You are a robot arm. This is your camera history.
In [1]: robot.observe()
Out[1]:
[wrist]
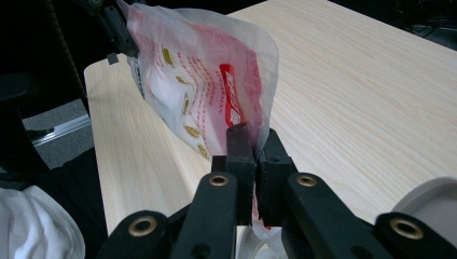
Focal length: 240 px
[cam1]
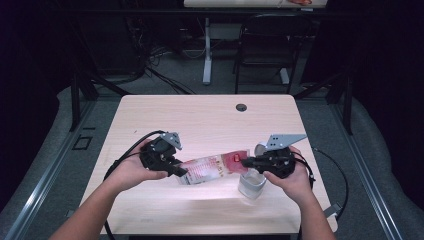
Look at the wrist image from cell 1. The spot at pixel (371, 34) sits 18 inches from the camera.
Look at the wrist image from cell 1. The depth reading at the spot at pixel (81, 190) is 15 inches.
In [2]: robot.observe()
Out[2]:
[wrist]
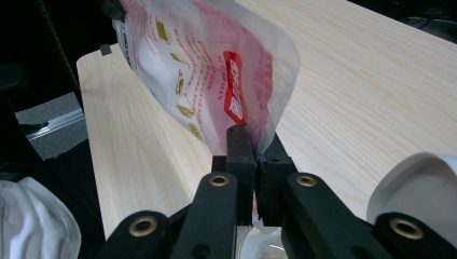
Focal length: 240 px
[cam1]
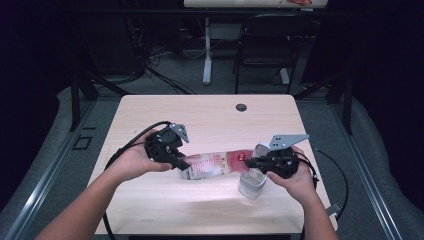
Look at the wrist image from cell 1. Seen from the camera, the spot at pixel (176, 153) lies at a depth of 13 inches.
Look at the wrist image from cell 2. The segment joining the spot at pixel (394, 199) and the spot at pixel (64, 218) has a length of 15 inches.
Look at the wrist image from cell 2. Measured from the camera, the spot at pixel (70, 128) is 49 inches away.
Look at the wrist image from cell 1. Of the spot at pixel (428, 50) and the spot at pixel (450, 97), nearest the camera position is the spot at pixel (450, 97).
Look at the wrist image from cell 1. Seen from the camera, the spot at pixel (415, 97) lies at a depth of 13 inches.
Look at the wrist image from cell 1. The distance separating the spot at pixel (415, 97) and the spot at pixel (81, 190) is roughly 21 inches.
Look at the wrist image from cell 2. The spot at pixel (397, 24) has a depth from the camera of 18 inches.
